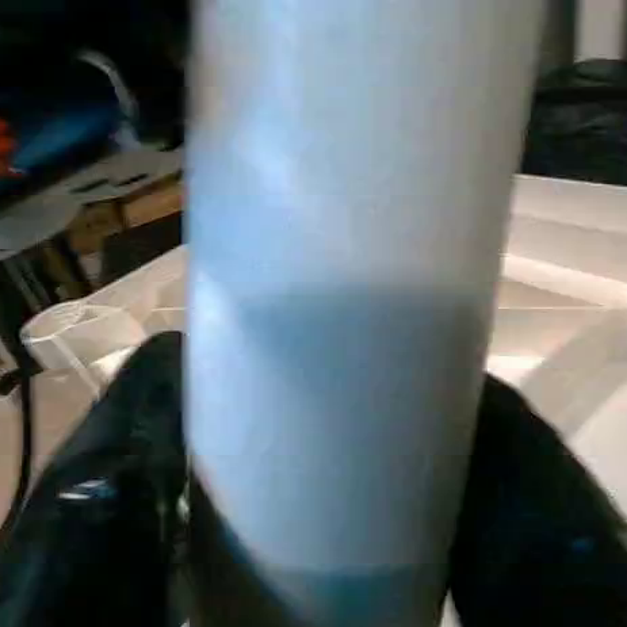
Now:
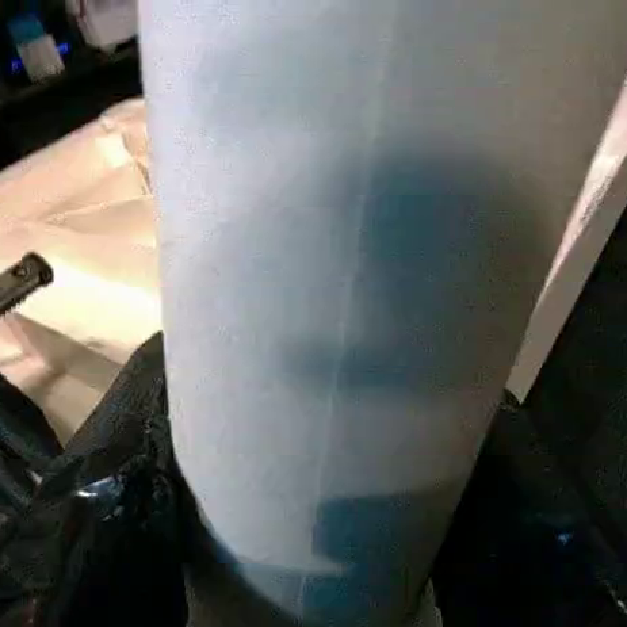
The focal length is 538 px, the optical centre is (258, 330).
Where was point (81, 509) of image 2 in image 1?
on the gripper
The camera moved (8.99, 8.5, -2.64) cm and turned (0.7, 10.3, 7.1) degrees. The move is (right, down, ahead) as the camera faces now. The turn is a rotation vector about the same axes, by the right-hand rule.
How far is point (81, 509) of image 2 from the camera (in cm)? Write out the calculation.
Match in image 1: it moves with the camera, so can't triangulate
Estimated depth ≈ 6.2 cm
